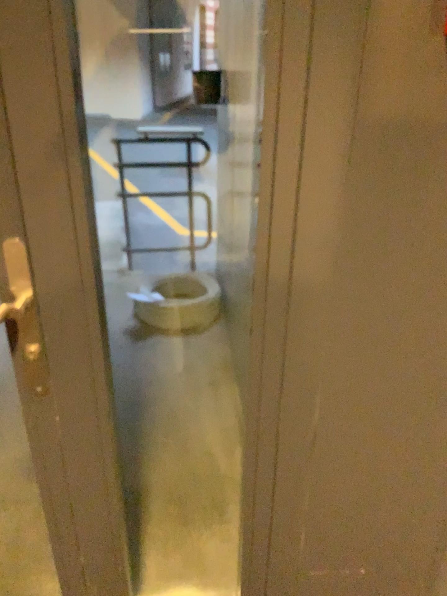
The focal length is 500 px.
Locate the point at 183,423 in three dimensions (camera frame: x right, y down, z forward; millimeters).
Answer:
(-162, 554, 2105)

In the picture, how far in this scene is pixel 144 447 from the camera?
1.98 m

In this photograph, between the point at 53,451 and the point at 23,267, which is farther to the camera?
the point at 53,451

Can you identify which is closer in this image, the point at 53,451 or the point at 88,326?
the point at 88,326

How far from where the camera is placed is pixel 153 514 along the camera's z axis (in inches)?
67.0

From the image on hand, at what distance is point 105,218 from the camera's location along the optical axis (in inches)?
83.3

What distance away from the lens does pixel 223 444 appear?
200cm

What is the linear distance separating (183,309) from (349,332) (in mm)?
1474

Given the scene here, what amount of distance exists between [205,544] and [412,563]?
0.68 meters

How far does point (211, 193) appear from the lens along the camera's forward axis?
7.40ft

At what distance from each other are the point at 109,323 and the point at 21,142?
6.31ft

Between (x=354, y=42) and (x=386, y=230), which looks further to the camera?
(x=386, y=230)

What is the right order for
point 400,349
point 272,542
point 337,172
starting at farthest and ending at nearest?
point 272,542
point 400,349
point 337,172

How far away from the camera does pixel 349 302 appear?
840mm

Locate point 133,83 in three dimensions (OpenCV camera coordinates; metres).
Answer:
(-0.34, -0.78, 1.89)

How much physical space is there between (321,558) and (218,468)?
0.80 meters

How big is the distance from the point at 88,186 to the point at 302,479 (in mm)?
705

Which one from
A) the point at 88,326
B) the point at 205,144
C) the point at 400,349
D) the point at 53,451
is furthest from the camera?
the point at 205,144

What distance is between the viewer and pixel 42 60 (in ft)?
2.16

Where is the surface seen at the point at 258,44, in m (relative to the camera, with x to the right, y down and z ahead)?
(0.05, -0.34, 0.68)

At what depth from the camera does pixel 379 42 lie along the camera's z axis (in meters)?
0.66

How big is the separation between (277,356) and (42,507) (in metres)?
0.58

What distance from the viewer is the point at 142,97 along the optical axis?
157cm
